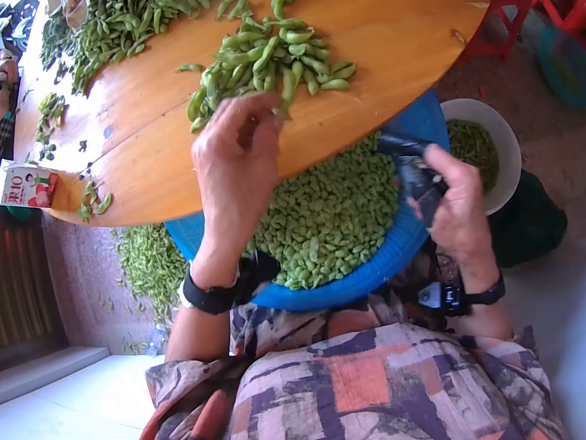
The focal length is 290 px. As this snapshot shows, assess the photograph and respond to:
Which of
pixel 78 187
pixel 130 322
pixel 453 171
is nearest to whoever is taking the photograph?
pixel 453 171

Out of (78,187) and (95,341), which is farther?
(95,341)

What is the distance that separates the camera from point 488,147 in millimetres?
673

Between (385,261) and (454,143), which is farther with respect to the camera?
(454,143)

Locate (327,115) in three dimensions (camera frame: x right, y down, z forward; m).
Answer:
(0.035, -0.105, 0.277)

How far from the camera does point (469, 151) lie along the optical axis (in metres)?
0.690

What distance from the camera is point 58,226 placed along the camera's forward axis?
4.083 ft

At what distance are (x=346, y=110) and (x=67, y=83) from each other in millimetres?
501

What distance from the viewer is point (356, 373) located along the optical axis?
245 millimetres

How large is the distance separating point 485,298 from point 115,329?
1469 mm

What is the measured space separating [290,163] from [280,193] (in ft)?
0.455

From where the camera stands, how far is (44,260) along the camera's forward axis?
1179 mm

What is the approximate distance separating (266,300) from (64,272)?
4.923ft

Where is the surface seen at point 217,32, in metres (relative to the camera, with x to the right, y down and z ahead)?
(-0.094, -0.240, 0.301)

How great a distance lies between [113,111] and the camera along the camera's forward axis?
0.328m

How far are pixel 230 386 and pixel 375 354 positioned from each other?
156mm

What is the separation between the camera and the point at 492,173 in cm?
68.0

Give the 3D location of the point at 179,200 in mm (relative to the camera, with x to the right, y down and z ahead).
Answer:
(-133, -23, 319)

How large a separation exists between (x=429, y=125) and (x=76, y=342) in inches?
72.82

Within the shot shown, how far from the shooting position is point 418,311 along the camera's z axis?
0.336 meters

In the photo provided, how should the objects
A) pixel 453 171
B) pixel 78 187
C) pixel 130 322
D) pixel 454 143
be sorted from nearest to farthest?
pixel 453 171, pixel 78 187, pixel 454 143, pixel 130 322

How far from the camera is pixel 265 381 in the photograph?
0.815ft

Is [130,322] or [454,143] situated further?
[130,322]
